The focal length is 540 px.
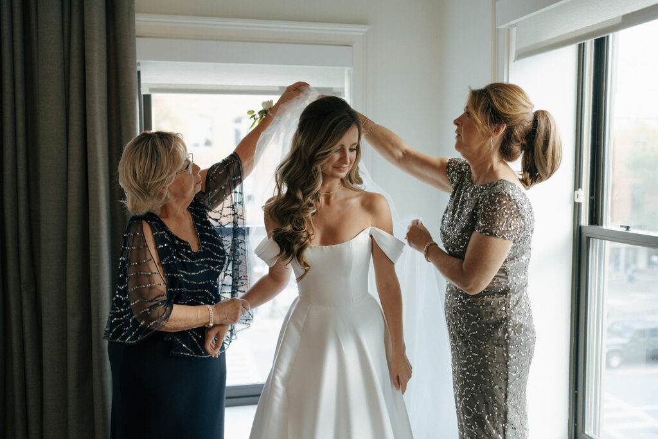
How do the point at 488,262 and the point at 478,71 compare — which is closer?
the point at 488,262

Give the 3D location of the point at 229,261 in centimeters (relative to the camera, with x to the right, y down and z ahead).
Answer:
(-36, 16, 196)

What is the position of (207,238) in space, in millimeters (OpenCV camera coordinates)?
(-422, 67, 1868)

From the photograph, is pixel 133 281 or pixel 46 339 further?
pixel 46 339

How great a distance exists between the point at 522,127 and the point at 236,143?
67.6 inches

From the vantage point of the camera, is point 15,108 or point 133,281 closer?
point 133,281

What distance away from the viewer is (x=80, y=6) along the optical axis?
2.43 metres

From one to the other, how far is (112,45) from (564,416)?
2746 mm

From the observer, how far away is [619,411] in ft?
7.54

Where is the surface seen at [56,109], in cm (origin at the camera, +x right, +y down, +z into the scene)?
(-124, -50, 244)

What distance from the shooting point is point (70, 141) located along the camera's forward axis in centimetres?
246

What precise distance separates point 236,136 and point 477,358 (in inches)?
71.5

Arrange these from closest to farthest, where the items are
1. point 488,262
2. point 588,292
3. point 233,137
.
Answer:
point 488,262 < point 588,292 < point 233,137

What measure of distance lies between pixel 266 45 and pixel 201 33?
321 mm

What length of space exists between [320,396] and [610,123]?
5.58ft

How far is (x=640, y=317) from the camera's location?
218cm

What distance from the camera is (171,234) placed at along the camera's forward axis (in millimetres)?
1740

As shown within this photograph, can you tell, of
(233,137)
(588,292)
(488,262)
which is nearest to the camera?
(488,262)

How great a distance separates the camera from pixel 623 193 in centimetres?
225

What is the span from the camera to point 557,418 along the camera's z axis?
2510 millimetres

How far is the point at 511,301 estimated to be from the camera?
5.76 ft

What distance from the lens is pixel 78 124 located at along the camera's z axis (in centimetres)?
246

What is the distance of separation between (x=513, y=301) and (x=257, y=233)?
1007mm
